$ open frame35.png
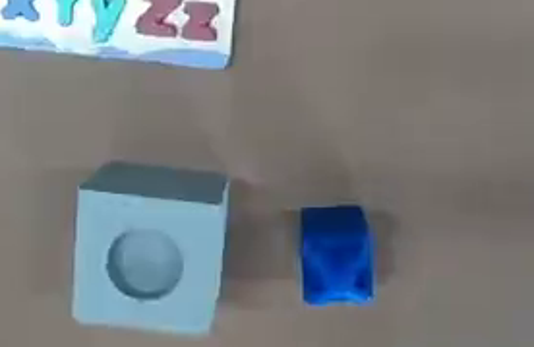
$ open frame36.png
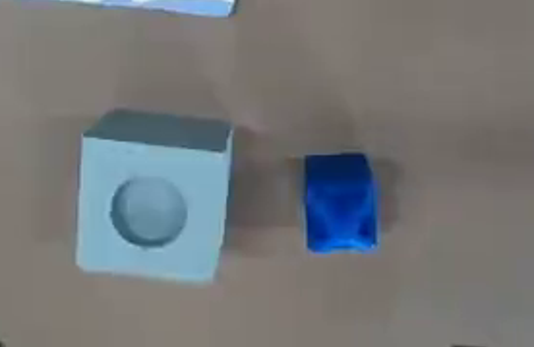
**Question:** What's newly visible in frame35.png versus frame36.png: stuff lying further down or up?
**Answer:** up

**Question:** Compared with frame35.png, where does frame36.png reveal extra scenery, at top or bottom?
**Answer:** bottom

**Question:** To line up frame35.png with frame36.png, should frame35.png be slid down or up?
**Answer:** up

